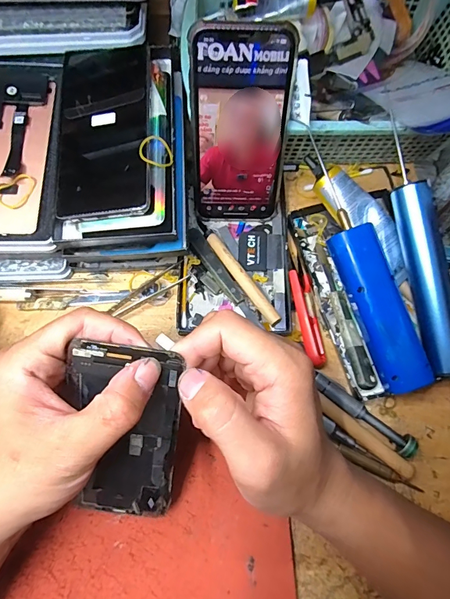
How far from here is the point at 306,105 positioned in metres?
0.286

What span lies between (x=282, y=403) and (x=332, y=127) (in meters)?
0.235

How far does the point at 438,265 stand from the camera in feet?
0.961

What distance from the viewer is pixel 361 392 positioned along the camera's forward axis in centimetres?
30.0

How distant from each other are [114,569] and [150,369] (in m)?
0.168

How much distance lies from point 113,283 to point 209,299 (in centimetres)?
9.0

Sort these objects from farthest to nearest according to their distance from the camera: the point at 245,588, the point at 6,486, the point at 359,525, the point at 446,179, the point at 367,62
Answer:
the point at 367,62 > the point at 446,179 > the point at 245,588 > the point at 359,525 > the point at 6,486

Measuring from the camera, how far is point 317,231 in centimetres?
34.9

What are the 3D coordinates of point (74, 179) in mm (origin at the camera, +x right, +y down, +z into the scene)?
(-214, -170, 522)

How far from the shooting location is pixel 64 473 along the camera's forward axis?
0.588 feet

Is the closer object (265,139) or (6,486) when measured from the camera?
(6,486)

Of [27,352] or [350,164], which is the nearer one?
[27,352]

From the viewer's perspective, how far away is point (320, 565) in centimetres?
26.6

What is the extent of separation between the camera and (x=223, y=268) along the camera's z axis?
12.89 inches

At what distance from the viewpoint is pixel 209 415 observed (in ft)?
0.566

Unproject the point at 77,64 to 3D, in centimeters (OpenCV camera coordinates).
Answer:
(-13.4, -21.2, 33.2)

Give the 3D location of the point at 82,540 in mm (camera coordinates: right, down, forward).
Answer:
(-103, 174, 264)

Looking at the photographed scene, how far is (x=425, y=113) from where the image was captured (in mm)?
301

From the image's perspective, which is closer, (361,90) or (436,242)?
(436,242)

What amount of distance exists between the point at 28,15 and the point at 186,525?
0.432 m

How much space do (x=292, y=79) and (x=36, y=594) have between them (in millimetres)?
408

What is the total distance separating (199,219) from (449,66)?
11.36 inches

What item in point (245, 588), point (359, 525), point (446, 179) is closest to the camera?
point (359, 525)
